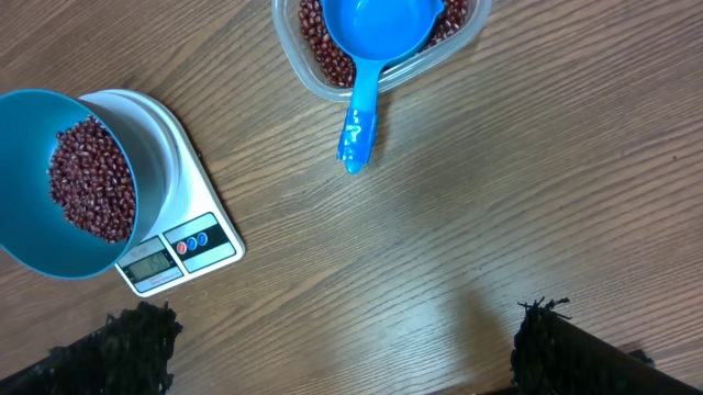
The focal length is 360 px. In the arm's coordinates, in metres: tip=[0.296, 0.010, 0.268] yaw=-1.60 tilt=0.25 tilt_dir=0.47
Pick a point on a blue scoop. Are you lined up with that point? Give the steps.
Blue scoop: at (379, 29)
Where the gripper would land: (382, 173)
Gap right in the image ≈ -0.004 m
Gap up in the image ≈ 0.128 m
Image right, in the arm's axes = (cos(yaw), sin(yaw)) = (cos(-1.60), sin(-1.60)) = (-0.029, -1.000)
Image up, in the arm's axes = (-sin(yaw), cos(yaw)) = (1.000, -0.029)
Move = gap right × image right + gap up × image up = -0.004 × (-0.029, -1.000) + 0.128 × (1.000, -0.029) = (0.128, 0.000) m
New position = tip + move = (0.296, 0.010) + (0.128, 0.000) = (0.424, 0.010) m
Distance to move = √(0.128² + 0.000²) = 0.128 m
Lined up (within 0.02 m)? 0.128 ≥ 0.02, so no
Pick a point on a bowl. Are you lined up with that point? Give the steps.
Bowl: at (59, 250)
Where the gripper would land: (382, 173)
Gap right in the image ≈ -0.311 m
Gap up in the image ≈ -0.071 m
Image right, in the arm's axes = (cos(yaw), sin(yaw)) = (cos(-1.60), sin(-1.60)) = (-0.029, -1.000)
Image up, in the arm's axes = (-sin(yaw), cos(yaw)) = (1.000, -0.029)
Move = gap right × image right + gap up × image up = -0.311 × (-0.029, -1.000) + (-0.071) × (1.000, -0.029) = (-0.062, 0.313) m
New position = tip + move = (0.296, 0.010) + (-0.062, 0.313) = (0.234, 0.323) m
Distance to move = √((-0.062)² + 0.313²) = 0.319 m
Lined up (within 0.02 m)? 0.319 ≥ 0.02, so no
